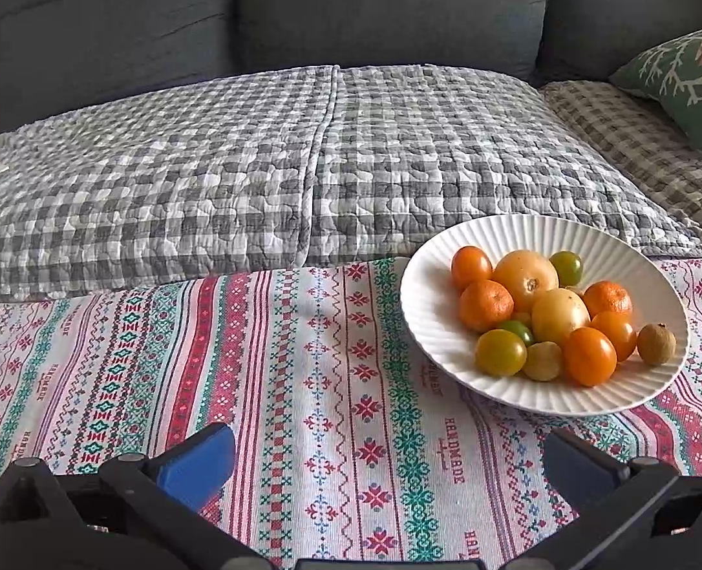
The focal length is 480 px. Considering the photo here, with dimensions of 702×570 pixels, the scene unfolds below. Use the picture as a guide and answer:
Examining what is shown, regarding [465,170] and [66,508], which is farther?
[465,170]

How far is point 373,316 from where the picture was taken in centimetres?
36.3

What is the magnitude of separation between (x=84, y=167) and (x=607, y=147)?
2.163 feet

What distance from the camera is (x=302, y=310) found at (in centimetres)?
36.2

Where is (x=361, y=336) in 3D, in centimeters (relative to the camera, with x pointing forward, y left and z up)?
(34.2, -0.7, -3.7)

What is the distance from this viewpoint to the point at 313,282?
1.261 feet

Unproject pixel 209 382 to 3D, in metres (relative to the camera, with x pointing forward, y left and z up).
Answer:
(0.323, 0.100, -0.067)

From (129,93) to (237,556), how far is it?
0.932 meters

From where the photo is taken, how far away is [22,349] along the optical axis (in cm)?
36.1

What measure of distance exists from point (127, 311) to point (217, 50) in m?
0.626

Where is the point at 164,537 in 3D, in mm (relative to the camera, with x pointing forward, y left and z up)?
(67, 32, -41)

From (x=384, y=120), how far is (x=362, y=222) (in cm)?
21.5

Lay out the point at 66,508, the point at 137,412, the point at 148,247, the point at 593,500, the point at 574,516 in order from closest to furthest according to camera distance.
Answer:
1. the point at 66,508
2. the point at 593,500
3. the point at 574,516
4. the point at 137,412
5. the point at 148,247

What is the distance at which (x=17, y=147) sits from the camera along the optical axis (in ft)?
2.300

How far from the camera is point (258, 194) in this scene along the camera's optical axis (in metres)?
0.412

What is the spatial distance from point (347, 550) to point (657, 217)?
0.395 m

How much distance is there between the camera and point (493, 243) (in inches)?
15.18

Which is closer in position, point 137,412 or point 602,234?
point 137,412

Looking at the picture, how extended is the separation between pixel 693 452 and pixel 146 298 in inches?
17.04

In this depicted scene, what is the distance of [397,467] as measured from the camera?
26.4cm

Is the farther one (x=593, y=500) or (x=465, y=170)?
(x=465, y=170)

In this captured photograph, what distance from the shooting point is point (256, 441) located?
11.11 inches

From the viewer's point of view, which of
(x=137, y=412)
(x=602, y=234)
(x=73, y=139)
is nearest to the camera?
(x=137, y=412)
